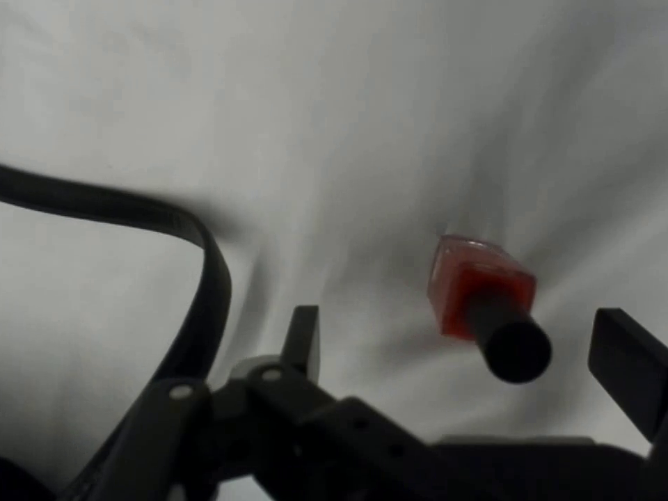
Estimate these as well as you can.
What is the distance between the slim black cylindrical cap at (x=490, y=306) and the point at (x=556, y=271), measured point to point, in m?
0.072
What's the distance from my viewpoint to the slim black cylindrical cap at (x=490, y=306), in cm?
14.4
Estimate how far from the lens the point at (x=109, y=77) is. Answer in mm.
201
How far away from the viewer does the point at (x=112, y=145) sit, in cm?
20.6
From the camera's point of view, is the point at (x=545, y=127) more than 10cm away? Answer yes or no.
yes
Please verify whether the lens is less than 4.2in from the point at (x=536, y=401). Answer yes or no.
no
